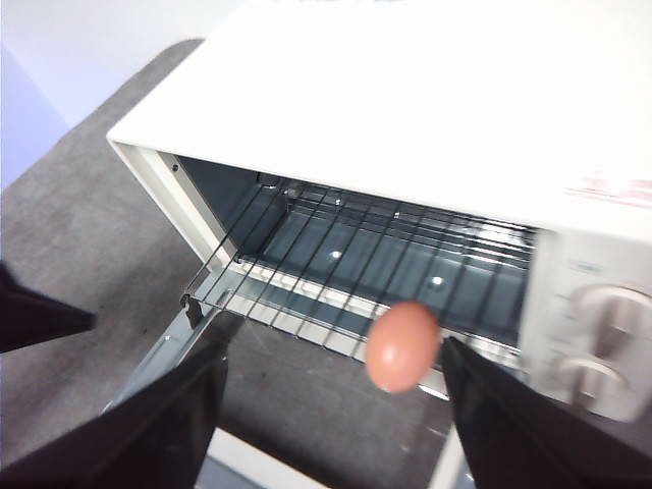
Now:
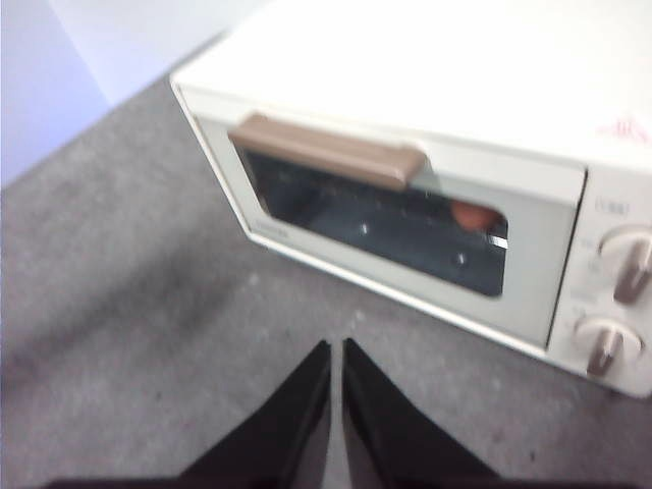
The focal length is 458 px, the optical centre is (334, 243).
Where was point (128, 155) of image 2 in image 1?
[82, 187]
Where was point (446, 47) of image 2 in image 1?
[397, 83]
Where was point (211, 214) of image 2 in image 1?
[175, 248]
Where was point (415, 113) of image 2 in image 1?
[369, 170]
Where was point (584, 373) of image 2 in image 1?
[567, 403]
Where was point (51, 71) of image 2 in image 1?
out of view
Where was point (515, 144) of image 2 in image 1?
[477, 205]
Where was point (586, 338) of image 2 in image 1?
[567, 375]
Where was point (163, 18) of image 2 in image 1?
[106, 29]
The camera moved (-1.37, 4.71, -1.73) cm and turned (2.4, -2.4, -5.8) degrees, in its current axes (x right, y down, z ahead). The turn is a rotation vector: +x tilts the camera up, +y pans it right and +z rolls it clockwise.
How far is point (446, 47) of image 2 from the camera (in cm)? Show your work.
Same point in image 1: (397, 83)
Lens distortion: small
Corrected for the turn = (397, 83) rotated by (-2.4, 2.4, 5.8) degrees = (431, 111)
Disparity in y = 111 - 47 = 64 px
Pixels from centre = 111 - 243 = -132 px
Depth = (focal length × move down - pixels from centre × move ahead) / disparity = (458 × 4.71 - (-132) × (-1.73)) / 64 = (2157.18 - 228.36) / 64 = 1928.82 / 64 = 30.1 cm
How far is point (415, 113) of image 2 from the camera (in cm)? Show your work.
Same point in image 1: (369, 170)
Lens distortion: small
Corrected for the turn = (369, 170) rotated by (-2.4, 2.4, 5.8) degrees = (394, 194)
Disparity in y = 194 - 113 = 81 px
Pixels from centre = 194 - 243 = -49 px
Depth = (focal length × move down - pixels from centre × move ahead) / disparity = (458 × 4.71 - (-49) × (-1.73)) / 81 = (2157.18 - 84.77) / 81 = 2072.41 / 81 = 25.6 cm
